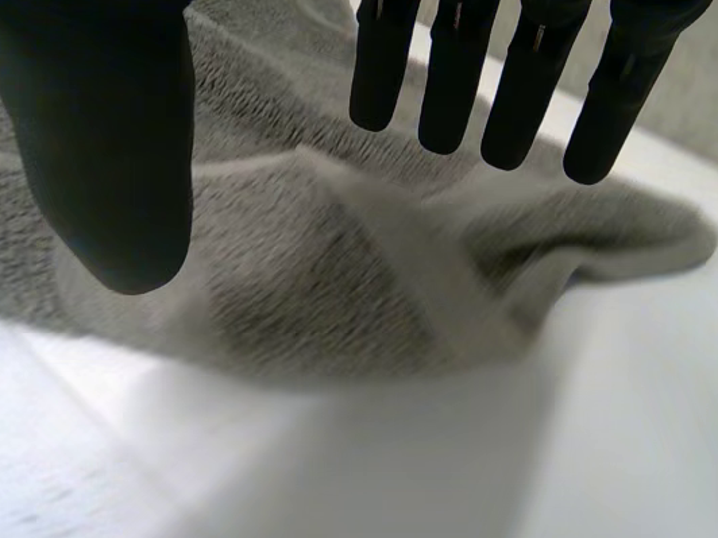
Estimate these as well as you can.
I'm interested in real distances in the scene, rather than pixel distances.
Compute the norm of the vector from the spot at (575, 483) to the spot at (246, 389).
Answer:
0.096 metres.
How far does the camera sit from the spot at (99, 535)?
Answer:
0.109 metres.
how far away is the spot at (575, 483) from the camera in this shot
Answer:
0.149 metres.
